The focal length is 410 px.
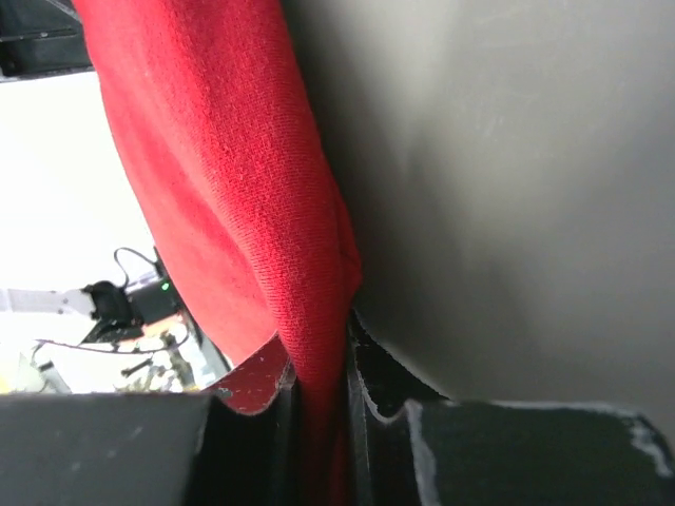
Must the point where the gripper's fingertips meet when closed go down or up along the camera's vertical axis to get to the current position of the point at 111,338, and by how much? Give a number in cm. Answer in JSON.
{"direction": "down", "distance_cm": 10.3}

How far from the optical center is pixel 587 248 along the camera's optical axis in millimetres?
65

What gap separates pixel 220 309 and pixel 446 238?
131mm

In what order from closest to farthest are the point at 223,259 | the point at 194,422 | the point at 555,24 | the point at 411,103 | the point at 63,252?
the point at 194,422 < the point at 555,24 < the point at 411,103 < the point at 223,259 < the point at 63,252

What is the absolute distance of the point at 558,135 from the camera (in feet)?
0.203

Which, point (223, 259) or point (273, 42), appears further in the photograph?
point (223, 259)

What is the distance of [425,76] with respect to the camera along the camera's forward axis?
0.079m

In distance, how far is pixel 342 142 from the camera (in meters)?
0.113

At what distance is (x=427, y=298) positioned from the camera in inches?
4.19

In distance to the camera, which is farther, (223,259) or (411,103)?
(223,259)

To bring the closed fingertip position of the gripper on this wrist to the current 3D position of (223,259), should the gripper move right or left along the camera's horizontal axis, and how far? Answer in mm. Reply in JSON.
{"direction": "left", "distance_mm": 42}

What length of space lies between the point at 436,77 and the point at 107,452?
0.250ft

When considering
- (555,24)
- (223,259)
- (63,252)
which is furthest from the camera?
(63,252)

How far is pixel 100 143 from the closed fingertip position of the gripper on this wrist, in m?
0.796

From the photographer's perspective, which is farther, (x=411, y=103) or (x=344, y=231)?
(x=344, y=231)

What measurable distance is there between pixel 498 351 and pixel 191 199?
0.429 feet

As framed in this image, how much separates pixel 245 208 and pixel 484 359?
66 millimetres

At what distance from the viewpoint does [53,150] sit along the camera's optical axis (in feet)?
2.408

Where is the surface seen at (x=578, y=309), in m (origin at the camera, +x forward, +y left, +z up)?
(0.070, -0.041, -0.009)

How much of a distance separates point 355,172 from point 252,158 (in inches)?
1.19

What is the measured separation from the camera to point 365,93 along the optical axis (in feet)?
0.315

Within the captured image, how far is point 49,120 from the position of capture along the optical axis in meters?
0.700

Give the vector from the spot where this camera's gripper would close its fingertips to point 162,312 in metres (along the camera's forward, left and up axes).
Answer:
(0.507, 0.275, -0.069)

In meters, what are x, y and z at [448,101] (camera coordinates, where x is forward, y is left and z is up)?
(0.077, -0.021, 0.029)

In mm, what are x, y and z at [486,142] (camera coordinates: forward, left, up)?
(73, -27, 20)

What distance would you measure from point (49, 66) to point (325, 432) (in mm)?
305

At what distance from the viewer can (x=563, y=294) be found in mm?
72
